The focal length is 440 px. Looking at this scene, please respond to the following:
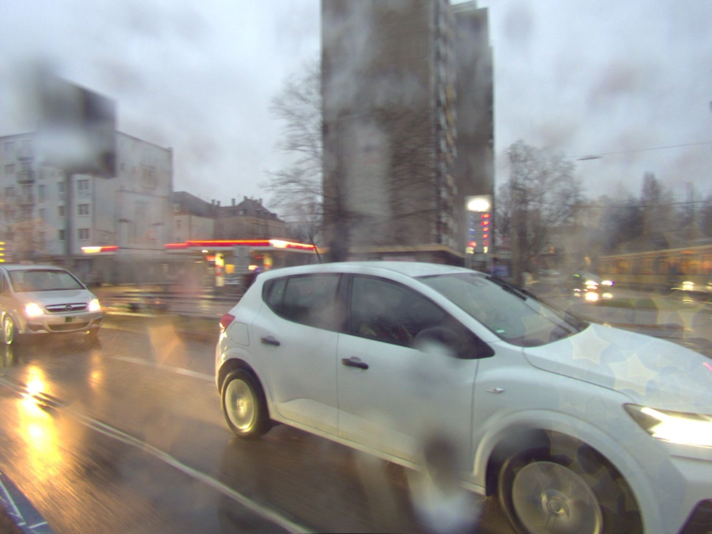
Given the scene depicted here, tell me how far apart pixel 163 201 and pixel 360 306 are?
35.8ft

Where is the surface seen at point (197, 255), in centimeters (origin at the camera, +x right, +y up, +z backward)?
(-471, 34, -1316)

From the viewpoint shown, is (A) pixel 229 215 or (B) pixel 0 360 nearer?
(B) pixel 0 360

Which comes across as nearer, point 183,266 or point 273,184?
point 183,266

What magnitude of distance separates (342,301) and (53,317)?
8.85 m

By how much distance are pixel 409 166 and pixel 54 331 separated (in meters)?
8.30

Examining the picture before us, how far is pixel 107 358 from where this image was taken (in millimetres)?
11931

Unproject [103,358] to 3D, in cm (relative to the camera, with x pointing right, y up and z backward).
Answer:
(-677, -239, -1189)

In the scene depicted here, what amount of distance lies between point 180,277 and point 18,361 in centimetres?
461

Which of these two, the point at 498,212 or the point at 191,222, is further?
the point at 498,212

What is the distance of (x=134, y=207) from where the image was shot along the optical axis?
488 inches

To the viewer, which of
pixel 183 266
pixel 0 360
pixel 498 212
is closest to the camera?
pixel 0 360

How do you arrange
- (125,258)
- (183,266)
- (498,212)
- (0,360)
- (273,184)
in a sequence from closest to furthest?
1. (0,360)
2. (125,258)
3. (183,266)
4. (498,212)
5. (273,184)

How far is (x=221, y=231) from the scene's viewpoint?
527 inches

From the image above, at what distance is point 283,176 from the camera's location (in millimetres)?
28988

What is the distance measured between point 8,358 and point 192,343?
178 inches

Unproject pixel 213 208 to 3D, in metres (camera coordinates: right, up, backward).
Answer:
(-4.25, 1.71, -13.25)

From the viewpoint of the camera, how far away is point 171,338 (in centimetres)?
1275

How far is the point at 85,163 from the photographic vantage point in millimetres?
11703

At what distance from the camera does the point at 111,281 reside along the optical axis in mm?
12230

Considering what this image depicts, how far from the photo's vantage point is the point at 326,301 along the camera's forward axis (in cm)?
377

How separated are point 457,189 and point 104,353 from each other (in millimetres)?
12878

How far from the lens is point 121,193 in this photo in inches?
477
